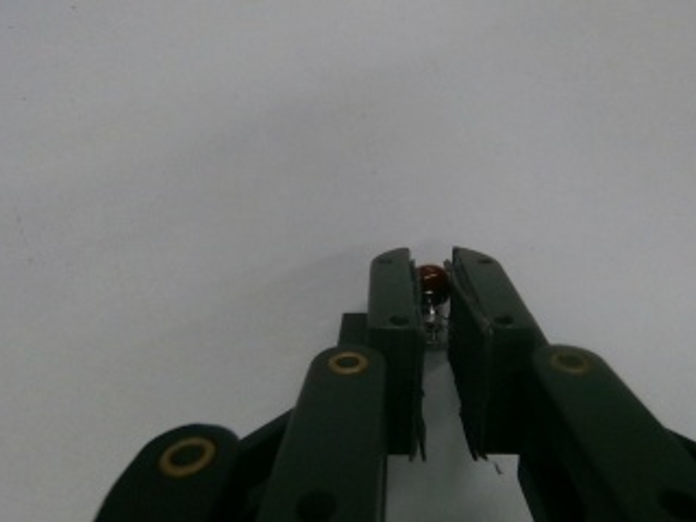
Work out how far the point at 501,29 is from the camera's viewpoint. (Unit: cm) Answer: 15.2cm
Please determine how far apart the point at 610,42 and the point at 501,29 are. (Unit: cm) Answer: 3.6cm
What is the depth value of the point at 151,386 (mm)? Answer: 112mm
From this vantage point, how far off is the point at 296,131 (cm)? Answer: 13.9cm
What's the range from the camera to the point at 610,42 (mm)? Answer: 149mm
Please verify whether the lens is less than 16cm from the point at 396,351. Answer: Yes
